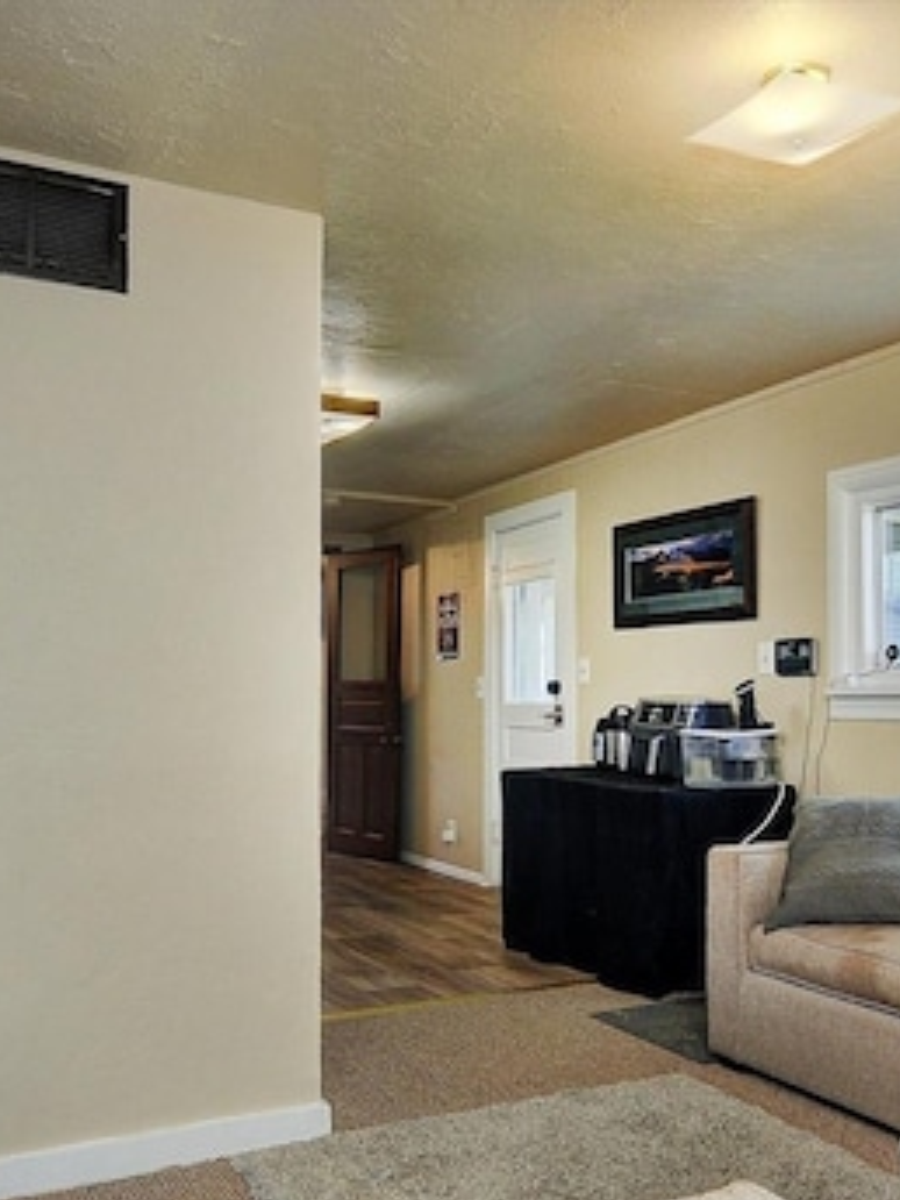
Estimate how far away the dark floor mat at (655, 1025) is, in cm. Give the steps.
Opposite edges: (596, 1019), (707, 1019)
Real span: about 35.8 cm
Span in pixels = 707 - 596 = 111 px
Focal length: about 1180 px
Distance = focal length * real span / span in pixels = 1180 * 35.8 / 111 = 380.6 cm
